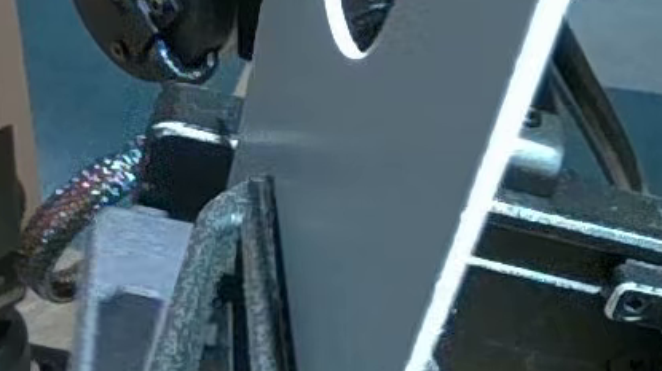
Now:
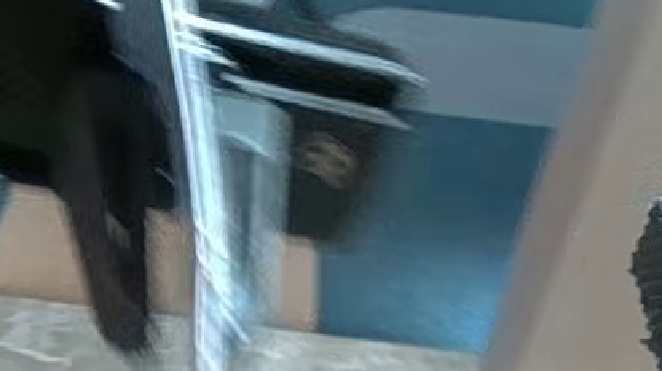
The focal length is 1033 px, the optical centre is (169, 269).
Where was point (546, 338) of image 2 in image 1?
out of view
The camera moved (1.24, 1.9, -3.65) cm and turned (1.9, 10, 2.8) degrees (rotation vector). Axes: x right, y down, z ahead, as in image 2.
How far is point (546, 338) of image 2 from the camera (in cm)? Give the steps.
Match in image 1: out of view, so can't triangulate
Depth by eye: about 103.3 cm
